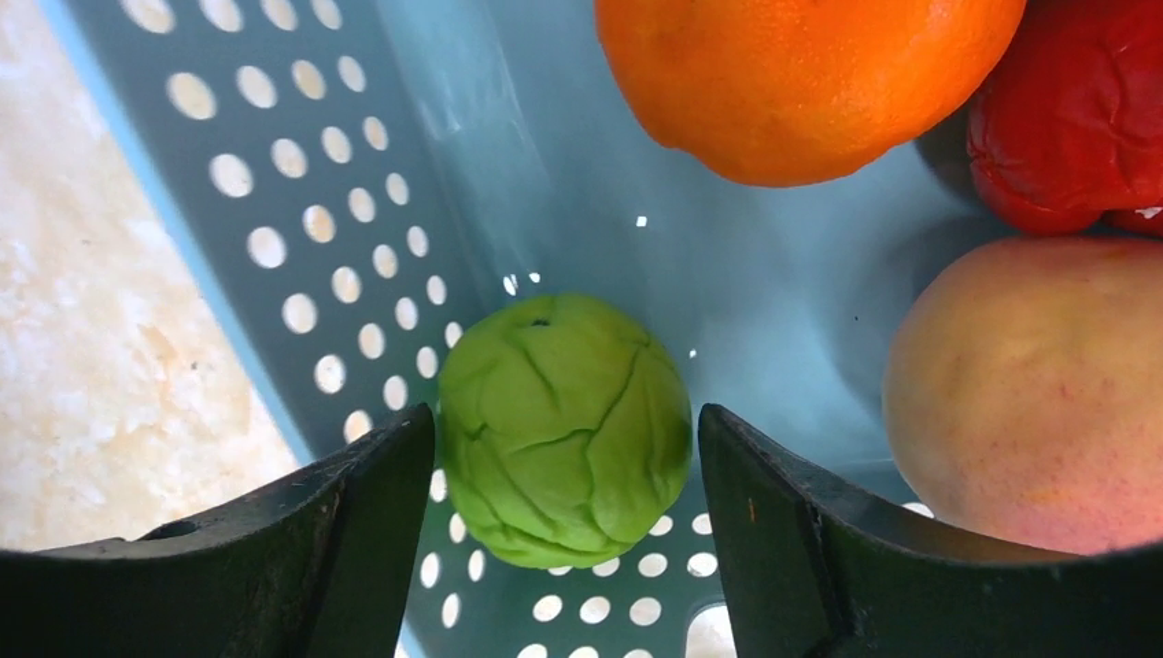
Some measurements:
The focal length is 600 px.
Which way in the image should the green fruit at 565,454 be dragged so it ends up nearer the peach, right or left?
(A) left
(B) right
(B) right
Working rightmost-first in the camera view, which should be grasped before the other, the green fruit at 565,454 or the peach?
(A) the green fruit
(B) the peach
(B) the peach
